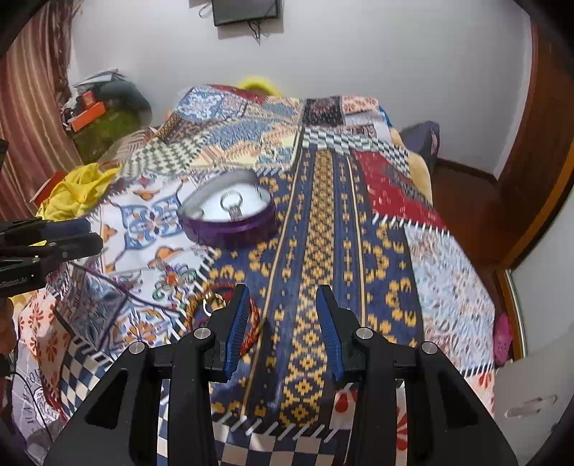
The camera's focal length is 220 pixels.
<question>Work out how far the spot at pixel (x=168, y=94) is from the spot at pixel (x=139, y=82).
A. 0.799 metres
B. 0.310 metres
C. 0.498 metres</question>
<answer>B</answer>
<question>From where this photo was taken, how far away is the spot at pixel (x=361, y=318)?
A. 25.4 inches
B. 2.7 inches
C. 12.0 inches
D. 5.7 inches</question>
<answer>D</answer>
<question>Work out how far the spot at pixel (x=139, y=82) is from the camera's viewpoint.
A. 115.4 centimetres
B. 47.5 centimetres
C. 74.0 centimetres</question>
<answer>A</answer>
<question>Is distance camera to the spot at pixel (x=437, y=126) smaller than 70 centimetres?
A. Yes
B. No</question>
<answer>B</answer>
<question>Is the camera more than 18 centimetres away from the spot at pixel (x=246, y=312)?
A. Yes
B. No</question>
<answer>B</answer>
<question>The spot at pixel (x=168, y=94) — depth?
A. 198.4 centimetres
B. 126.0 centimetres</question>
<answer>B</answer>
